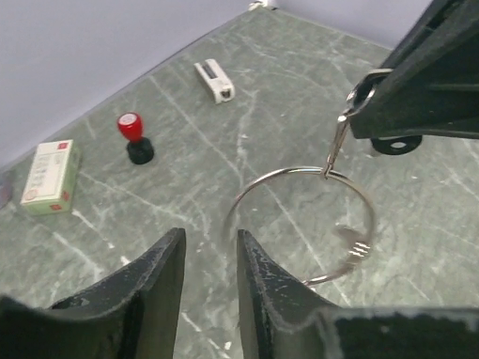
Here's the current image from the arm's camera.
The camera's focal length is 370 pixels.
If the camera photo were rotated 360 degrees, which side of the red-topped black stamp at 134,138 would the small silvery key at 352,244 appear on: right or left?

Right

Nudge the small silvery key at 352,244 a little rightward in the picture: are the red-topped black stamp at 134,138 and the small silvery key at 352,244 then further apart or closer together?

Further apart

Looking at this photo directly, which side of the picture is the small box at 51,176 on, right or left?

Left

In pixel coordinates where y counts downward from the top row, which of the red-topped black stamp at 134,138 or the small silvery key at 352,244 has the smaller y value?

The red-topped black stamp

